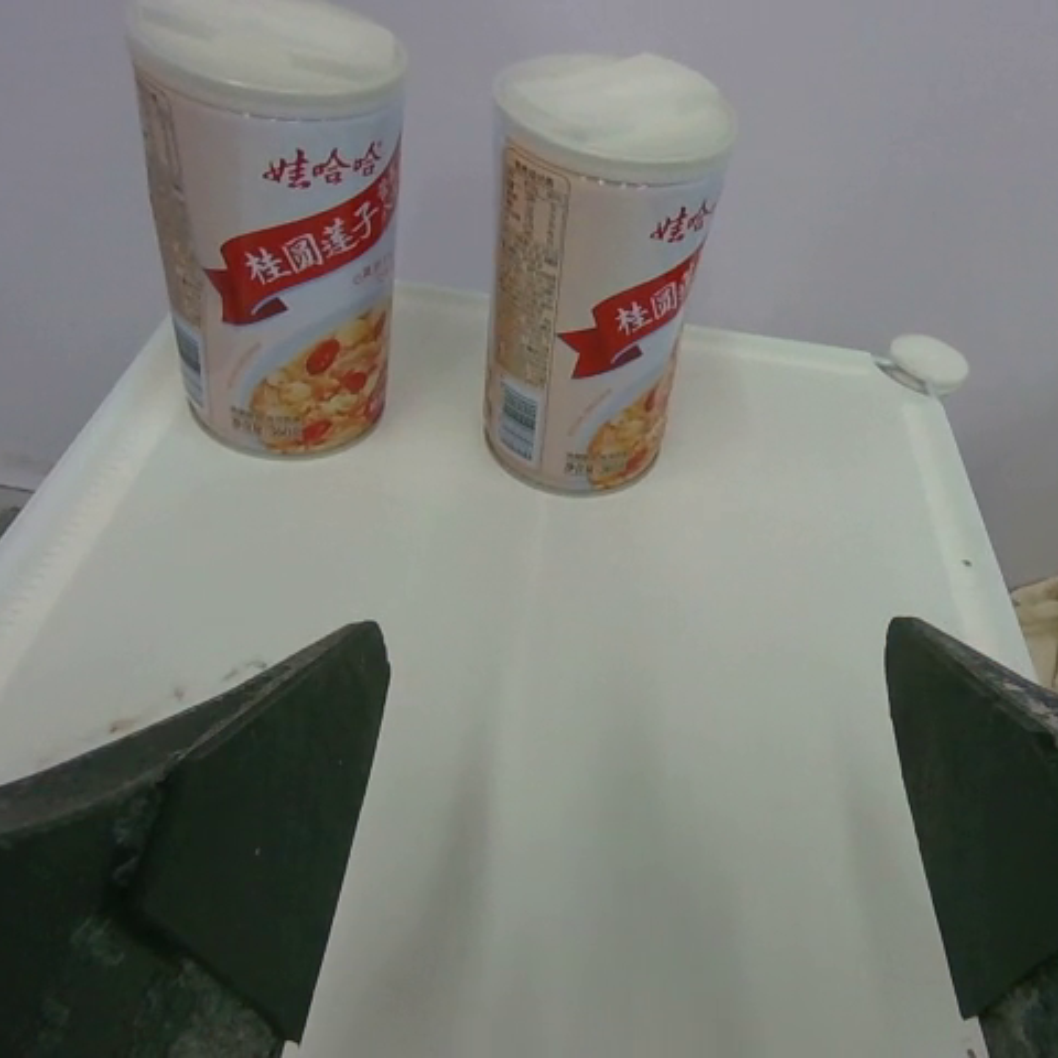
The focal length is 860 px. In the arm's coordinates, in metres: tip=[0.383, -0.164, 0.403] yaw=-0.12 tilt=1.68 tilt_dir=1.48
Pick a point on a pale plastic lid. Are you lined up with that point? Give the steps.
Pale plastic lid: pixel (258, 56)
Where the gripper would land if lowered straight down: (567, 857)
Gap right in the image ≈ -0.100 m
Gap up in the image ≈ 0.133 m
Image right, in the arm's axes = (cos(yaw), sin(yaw)) = (cos(-0.12), sin(-0.12)) = (0.993, -0.120)
Image up, in the arm's axes = (-sin(yaw), cos(yaw)) = (0.120, 0.993)
Move = gap right * image right + gap up * image up = -0.100 * (0.993, -0.120) + 0.133 * (0.120, 0.993) = (-0.083, 0.144) m
Target = tip + move = (0.383, -0.164) + (-0.083, 0.144) = (0.300, -0.020) m
Distance to move = sqrt((-0.083)^2 + 0.144^2) = 0.166 m
Lined up (within 0.02 m)? 0.166 >= 0.02, so no
